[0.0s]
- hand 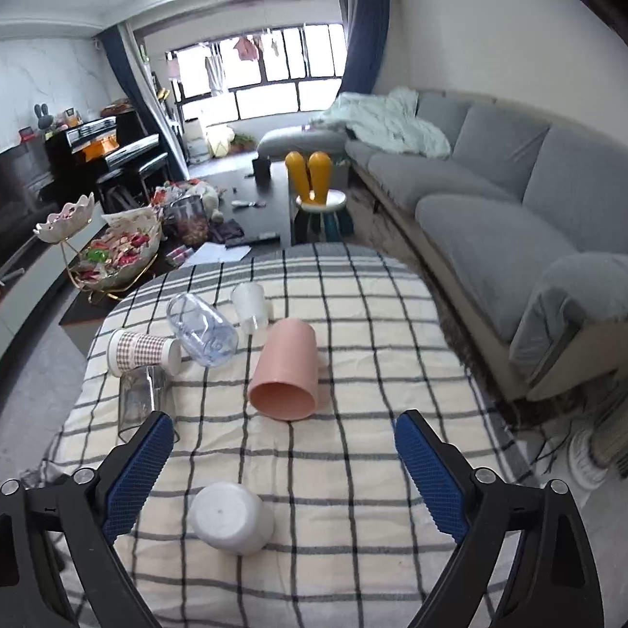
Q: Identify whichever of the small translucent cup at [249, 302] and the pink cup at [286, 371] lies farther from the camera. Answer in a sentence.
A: Depth comparison of the small translucent cup at [249, 302] and the pink cup at [286, 371]: the farther is the small translucent cup.
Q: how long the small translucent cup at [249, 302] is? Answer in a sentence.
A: The longest side of the small translucent cup at [249, 302] is approximately 7.7 centimeters.
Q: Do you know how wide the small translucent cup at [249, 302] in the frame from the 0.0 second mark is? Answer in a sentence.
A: Measured across, the small translucent cup at [249, 302] in the frame from the 0.0 second mark comes to 5.3 centimeters.
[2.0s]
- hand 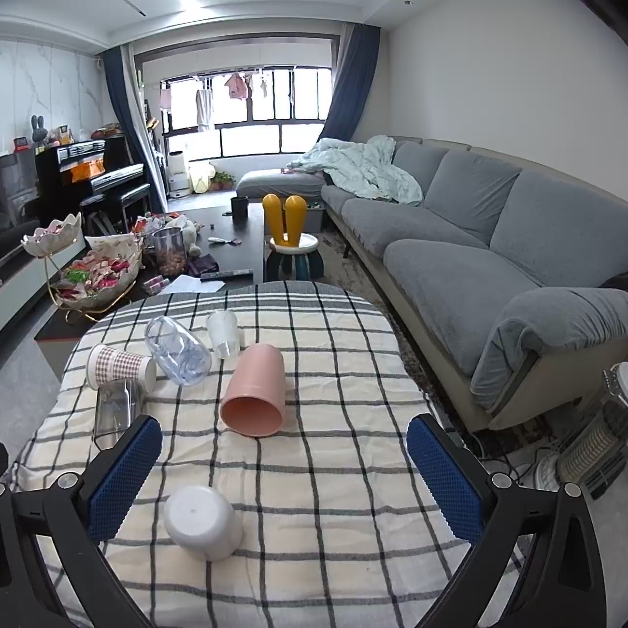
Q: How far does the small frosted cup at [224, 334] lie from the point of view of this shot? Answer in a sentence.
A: Looking through the camera, the small frosted cup at [224, 334] is about 44.0 centimeters away.
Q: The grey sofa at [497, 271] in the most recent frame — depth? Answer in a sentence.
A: In camera coordinates, the grey sofa at [497, 271] in the most recent frame has a depth of 89.0 centimeters.
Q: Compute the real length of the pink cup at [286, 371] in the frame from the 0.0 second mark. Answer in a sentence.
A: The real-world length of the pink cup at [286, 371] in the frame from the 0.0 second mark comes to approximately 12.0 centimeters.
